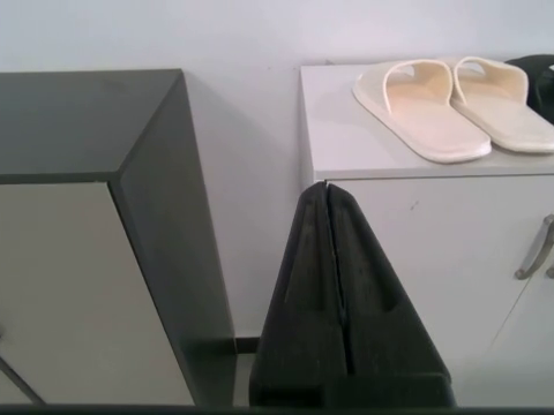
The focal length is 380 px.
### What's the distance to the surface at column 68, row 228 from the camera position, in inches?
About 15.0 inches

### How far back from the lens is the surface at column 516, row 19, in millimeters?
About 537 millimeters

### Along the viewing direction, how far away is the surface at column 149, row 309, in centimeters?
About 44.5 centimeters

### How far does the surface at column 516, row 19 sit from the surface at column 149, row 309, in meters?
About 0.647 meters

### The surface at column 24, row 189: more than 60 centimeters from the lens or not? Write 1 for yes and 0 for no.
0

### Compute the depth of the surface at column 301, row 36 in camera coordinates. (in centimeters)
About 55.7 centimeters

